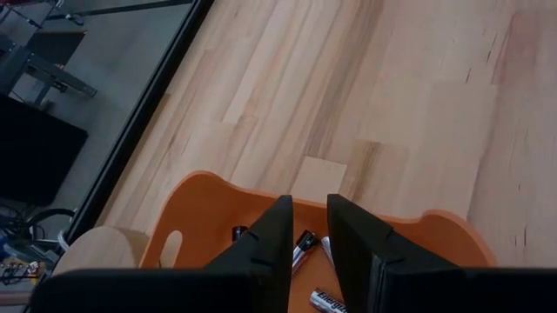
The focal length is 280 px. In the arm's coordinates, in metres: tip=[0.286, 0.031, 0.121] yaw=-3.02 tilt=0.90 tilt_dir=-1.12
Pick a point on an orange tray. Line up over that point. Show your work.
Orange tray: at (200, 188)
Going straight down, the gripper lands at: (358, 256)
Offset right in the image ~ -0.102 m
Offset up in the image ~ 0.047 m
Image right, in the arm's axes = (cos(yaw), sin(yaw)) = (cos(-3.02), sin(-3.02)) = (-0.993, -0.121)
Image up, in the arm's axes = (-sin(yaw), cos(yaw)) = (0.121, -0.993)
Move = offset right * image right + offset up * image up = -0.102 * (-0.993, -0.121) + 0.047 * (0.121, -0.993) = (0.107, -0.034) m
Target = tip + move = (0.286, 0.031) + (0.107, -0.034) = (0.393, -0.003) m
Length of the move = sqrt(0.107**2 + (-0.034)**2) = 0.112 m
Lined up before moving (within 0.02 m)? 0.112 >= 0.02, so no
